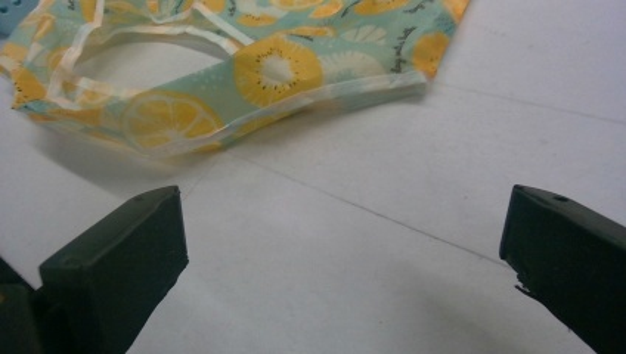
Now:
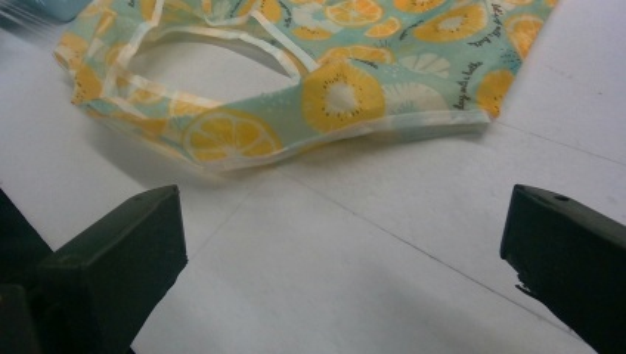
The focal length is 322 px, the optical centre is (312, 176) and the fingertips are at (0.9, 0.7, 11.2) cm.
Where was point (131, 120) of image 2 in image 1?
[66, 113]
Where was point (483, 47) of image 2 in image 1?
[417, 13]
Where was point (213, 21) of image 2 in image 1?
[160, 19]
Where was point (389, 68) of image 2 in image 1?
[324, 40]
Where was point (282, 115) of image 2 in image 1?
[217, 92]
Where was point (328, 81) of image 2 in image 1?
[261, 55]
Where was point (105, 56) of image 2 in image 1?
[47, 61]
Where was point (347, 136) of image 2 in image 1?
[289, 109]
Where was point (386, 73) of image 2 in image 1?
[321, 44]
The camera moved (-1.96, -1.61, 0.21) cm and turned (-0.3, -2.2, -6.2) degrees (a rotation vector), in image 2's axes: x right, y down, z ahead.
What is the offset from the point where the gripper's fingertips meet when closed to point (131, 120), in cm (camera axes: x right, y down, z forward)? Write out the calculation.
In image 1: (66, 113)
Lens distortion: small
Corrected for the turn = (66, 113) rotated by (0.3, 2.2, 6.2) degrees = (93, 88)
Shift in x = 93 − 131 = -38 px
Pixels from centre = 93 − 312 = -219 px
Depth = (focal length × move right − pixels from centre × move ahead) ÷ shift = (322 × (-1.96) − (-219) × 0.21) ÷ (-38) = (-631.12 − (-45.99)) ÷ (-38) = -585.13 ÷ (-38) = 15.4 cm
Right of the camera = (x − centre x) × depth ÷ focal length = (131 − 312) × 15.4 ÷ 322 = -8.7 cm
Down from the camera = (y − centre y) × depth ÷ focal length = (120 − 176) × 15.4 ÷ 322 = -2.7 cm
Offset = (right, down, depth) − fingertips = (-8.7, -2.7, 15.4) − (0.9, 0.7, 11.2) = (-9.6, -3.4, 4.2) cm
Between the fingers? no
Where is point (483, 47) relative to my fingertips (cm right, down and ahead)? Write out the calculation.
In image 1: (417, 13)
Lens distortion: small
Corrected for the turn = (417, 13) rotated by (0.3, 2.2, 6.2) degrees = (449, 22)
Shift in x = 449 − 483 = -34 px
Pixels from centre = 449 − 312 = 137 px
Depth = (focal length × move right − pixels from centre × move ahead) ÷ shift = (322 × (-1.96) − 137 × 0.21) ÷ (-34) = (-631.12 − 28.77) ÷ (-34) = -659.89 ÷ (-34) = 19.4 cm
Right of the camera = (x − centre x) × depth ÷ focal length = (483 − 312) × 19.4 ÷ 322 = 10.3 cm
Down from the camera = (y − centre y) × depth ÷ focal length = (47 − 176) × 19.4 ÷ 322 = -7.8 cm
Offset = (right, down, depth) − fingertips = (10.3, -7.8, 19.4) − (0.9, 0.7, 11.2) = (9.4, -8.5, 8.2) cm
Between the fingers? no
